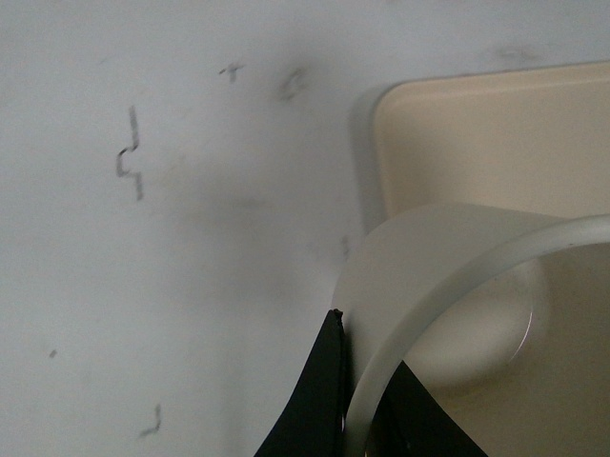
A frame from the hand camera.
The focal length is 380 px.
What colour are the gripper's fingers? The gripper's fingers are black.
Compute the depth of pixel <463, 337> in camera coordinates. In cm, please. About 15.4 cm.
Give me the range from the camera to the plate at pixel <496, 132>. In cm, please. That's 26.7 cm.
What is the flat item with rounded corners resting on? It is resting on a whitish surface with dark marks on it.
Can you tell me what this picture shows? A gripper is at the rim of a pale, round, cup-like object, with a flat beige item with rounded corners nearby on a whitish surface scattered with dark marks.
